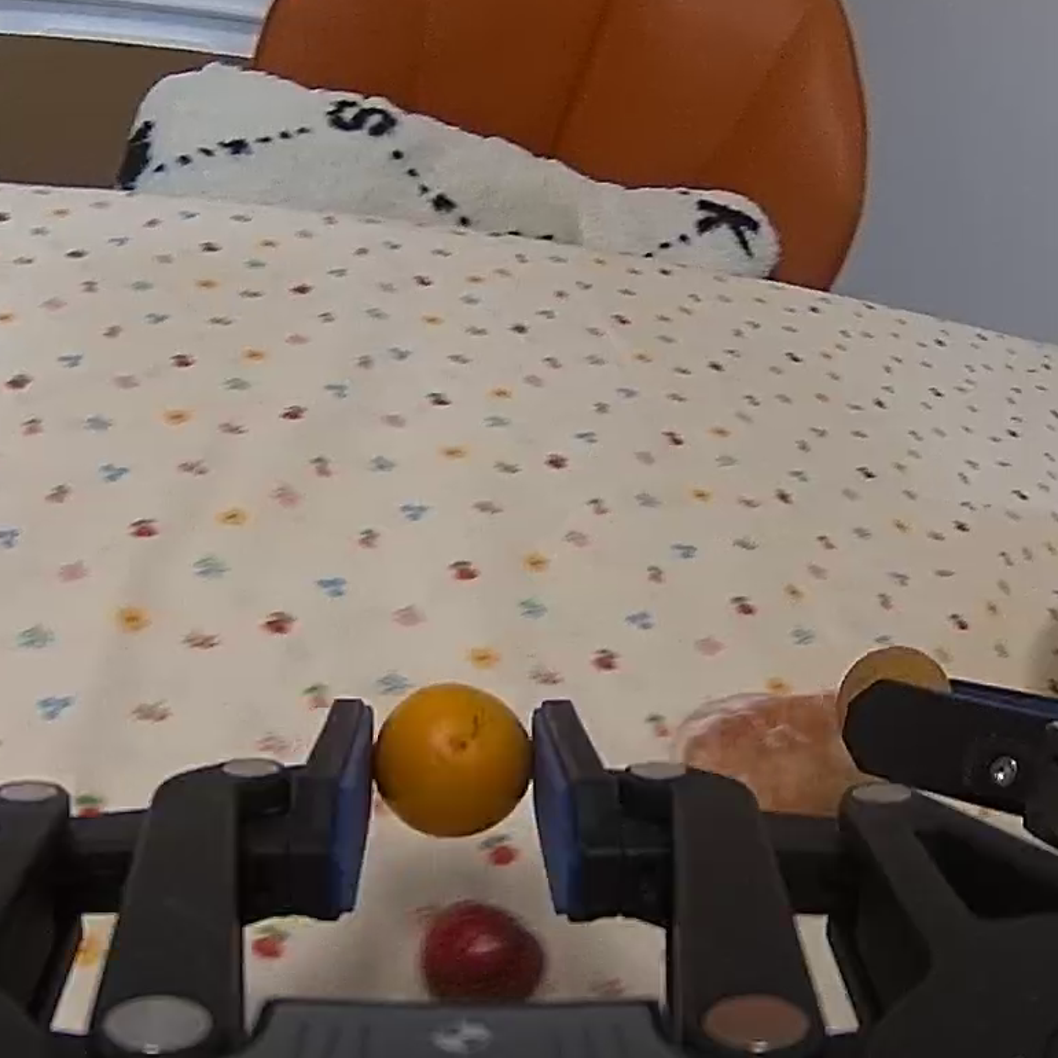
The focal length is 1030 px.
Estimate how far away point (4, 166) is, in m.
1.41
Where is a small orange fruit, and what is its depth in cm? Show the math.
Position in the image: (452, 757)
Opposite edges: (419, 828), (486, 693)
Size in the image = sqrt((486 - 419)^2 + (828 - 693)^2) = 151 px
Actual size ≈ 2.2 cm
Depth = focal length * actual size / size in the image = 1030 * 2.2 / 151 = 15.0 cm
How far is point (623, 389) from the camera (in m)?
0.39
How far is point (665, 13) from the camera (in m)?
0.74
